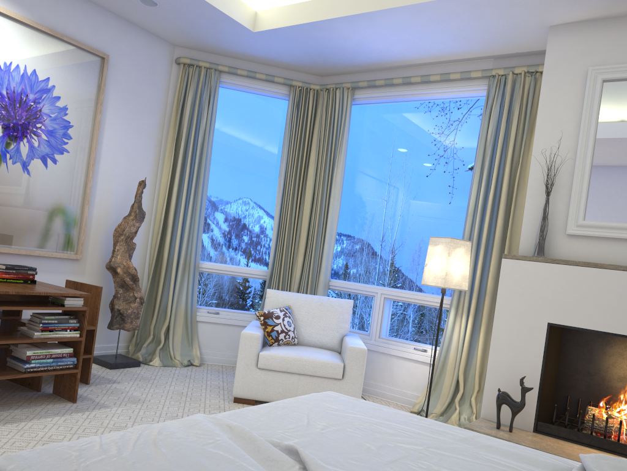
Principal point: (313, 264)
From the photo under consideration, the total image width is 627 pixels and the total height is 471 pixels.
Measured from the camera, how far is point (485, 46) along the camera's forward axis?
11.8 ft

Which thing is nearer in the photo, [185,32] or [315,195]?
[185,32]

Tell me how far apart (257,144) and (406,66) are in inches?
53.2

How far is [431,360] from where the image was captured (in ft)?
12.6

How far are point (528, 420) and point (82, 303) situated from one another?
2.53 meters

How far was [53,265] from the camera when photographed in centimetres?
371

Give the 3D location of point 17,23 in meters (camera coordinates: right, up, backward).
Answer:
(-1.82, 1.48, -3.34)

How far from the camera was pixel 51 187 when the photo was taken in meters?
3.63

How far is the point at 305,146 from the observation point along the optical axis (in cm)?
452

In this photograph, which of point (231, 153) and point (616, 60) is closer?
point (616, 60)

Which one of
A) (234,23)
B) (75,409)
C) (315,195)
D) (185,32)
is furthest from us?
(315,195)

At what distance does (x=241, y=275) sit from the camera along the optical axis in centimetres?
452

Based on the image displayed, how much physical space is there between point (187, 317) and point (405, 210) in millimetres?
1918

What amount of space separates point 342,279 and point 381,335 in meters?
0.59

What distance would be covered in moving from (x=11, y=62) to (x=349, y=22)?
2.12 metres

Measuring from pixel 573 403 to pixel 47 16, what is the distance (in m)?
4.10

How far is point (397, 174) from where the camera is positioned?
4205 mm

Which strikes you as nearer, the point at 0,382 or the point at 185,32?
the point at 0,382

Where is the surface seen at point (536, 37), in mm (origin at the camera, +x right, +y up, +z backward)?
(1378, 1406, -3356)

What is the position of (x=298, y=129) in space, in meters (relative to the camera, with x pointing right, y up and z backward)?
(-0.12, 1.13, -4.51)

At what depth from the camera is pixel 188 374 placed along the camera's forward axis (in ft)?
13.1

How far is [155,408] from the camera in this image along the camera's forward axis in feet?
10.0

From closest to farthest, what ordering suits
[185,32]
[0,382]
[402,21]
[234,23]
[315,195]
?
[0,382] < [402,21] < [234,23] < [185,32] < [315,195]
